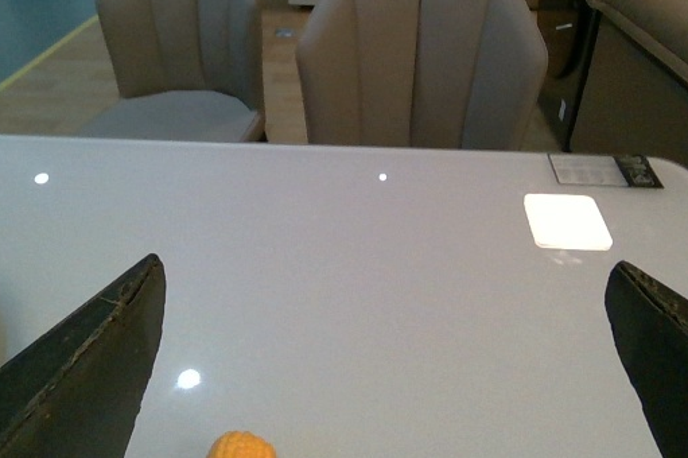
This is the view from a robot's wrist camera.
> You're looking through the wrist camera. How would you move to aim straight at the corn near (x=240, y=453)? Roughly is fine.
Shift it 76 millimeters left and 284 millimeters down.
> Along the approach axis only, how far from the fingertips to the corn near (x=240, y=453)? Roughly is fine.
Something like 135 millimeters.
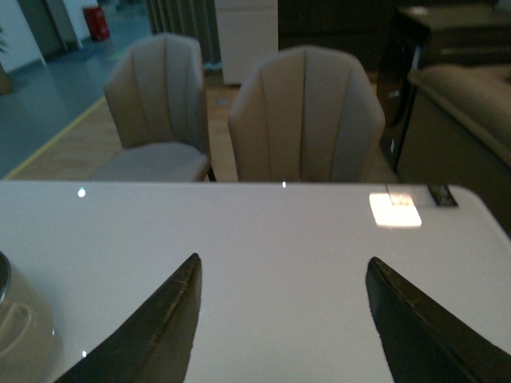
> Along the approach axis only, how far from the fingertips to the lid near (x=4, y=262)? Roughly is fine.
Something like 224 millimeters.
